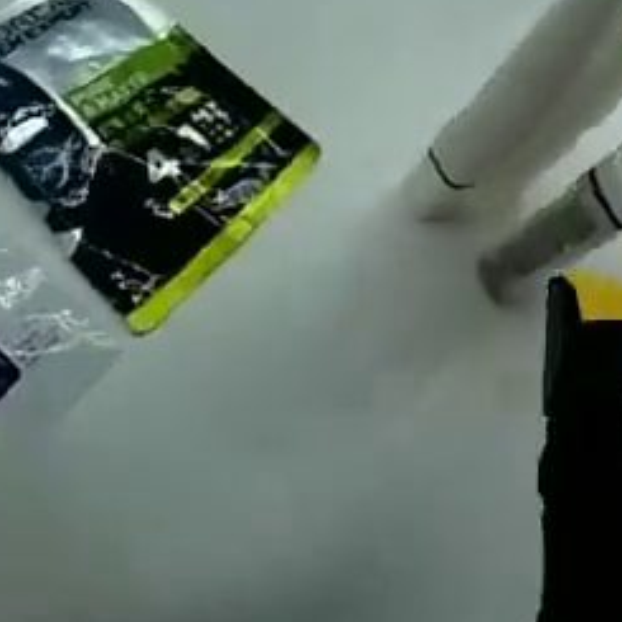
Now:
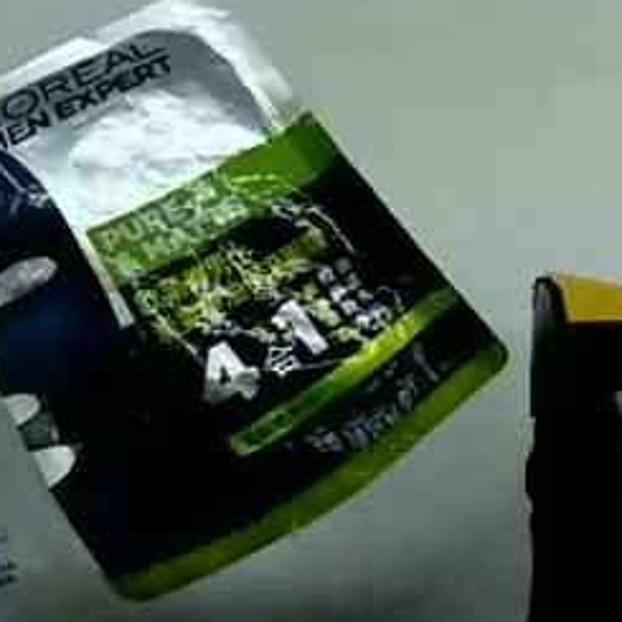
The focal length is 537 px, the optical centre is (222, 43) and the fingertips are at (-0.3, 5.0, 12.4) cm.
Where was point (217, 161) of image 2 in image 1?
[127, 54]
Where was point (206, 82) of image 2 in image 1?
[114, 14]
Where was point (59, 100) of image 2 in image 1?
[26, 29]
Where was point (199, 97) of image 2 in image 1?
[111, 22]
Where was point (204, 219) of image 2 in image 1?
[127, 85]
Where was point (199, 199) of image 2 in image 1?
[122, 75]
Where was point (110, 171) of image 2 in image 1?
[68, 64]
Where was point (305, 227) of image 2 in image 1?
[185, 85]
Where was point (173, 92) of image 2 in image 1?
[95, 20]
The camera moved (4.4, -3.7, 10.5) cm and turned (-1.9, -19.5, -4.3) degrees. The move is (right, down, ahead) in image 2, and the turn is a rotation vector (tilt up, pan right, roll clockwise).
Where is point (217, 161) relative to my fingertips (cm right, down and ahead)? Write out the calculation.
Same point in image 1: (127, 54)
Lens distortion: small
Corrected for the turn = (127, 54) rotated by (1.9, 19.5, 4.3) degrees = (312, 36)
Disparity in y = 36 − 161 = -125 px
Pixels from centre = 36 − 43 = -7 px
Depth = (focal length × move down − pixels from centre × move ahead) / disparity = (537 × (-3.7) − (-7) × 10.5) / (-125) = (-1986.9 − (-73.5)) / (-125) = -1913.4 / (-125) = 15.3 cm
Right of the camera = (x − centre x) × depth / focal length = (217 − 222) × 15.3 / 537 = -0.1 cm
Down from the camera = (y − centre y) × depth / focal length = (161 − 43) × 15.3 / 537 = 3.4 cm
Offset = (right, down, depth) − fingertips = (-0.1, 3.4, 15.3) − (-0.3, 5.0, 12.4) = (0.2, -1.6, 2.9) cm
Would closing now pinch that exact spot? no
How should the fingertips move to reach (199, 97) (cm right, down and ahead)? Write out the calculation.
Same point in image 1: (111, 22)
Lens distortion: small
Corrected for the turn = (111, 22) rotated by (1.9, 19.5, 4.3) degrees = (298, 3)
Disparity in x = 298 − 199 = 99 px
Pixels from centre = 298 − 222 = 76 px
Depth = (focal length × move right − pixels from centre × move ahead) / disparity = (537 × 4.4 − 76 × 10.5) / 99 = (2362.8 − 798) / 99 = 1564.8 / 99 = 15.8 cm
Right of the camera = (x − centre x) × depth / focal length = (199 − 222) × 15.8 / 537 = -0.7 cm
Down from the camera = (y − centre y) × depth / focal length = (97 − 43) × 15.8 / 537 = 1.6 cm
Offset = (right, down, depth) − fingertips = (-0.7, 1.6, 15.8) − (-0.3, 5.0, 12.4) = (-0.4, -3.4, 3.4) cm
Would closing now pinch that exact spot? no
